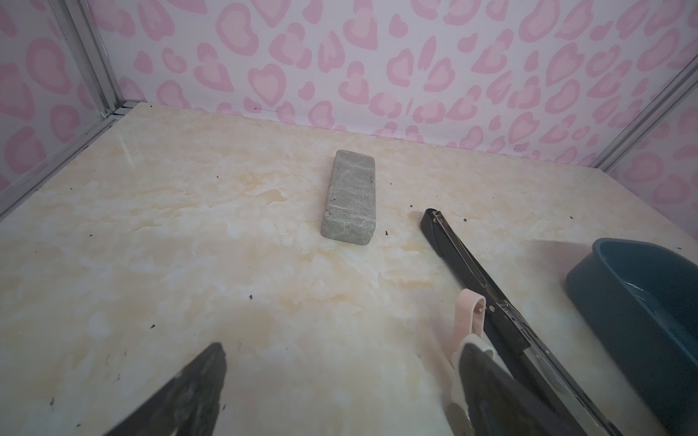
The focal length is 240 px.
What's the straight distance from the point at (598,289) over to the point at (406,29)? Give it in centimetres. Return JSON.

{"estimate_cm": 47.5}

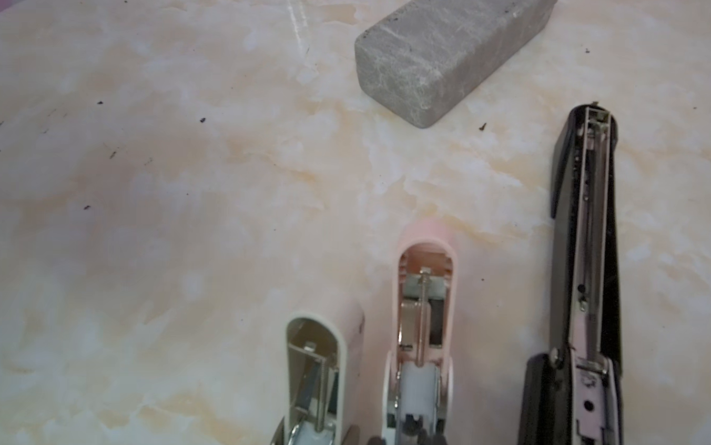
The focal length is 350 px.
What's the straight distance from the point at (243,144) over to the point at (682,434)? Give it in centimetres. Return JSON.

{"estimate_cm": 27.5}

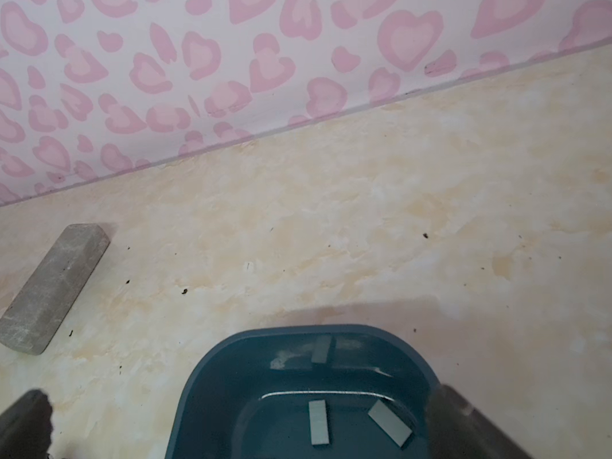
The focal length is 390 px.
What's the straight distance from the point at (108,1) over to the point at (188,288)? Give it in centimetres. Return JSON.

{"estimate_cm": 36.6}

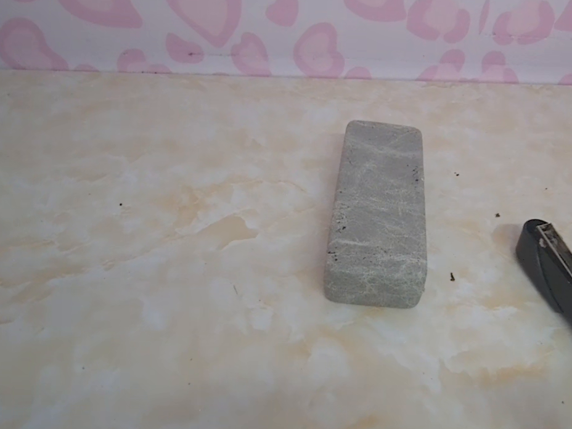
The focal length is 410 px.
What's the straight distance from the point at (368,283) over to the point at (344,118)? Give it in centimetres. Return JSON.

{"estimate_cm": 22.0}

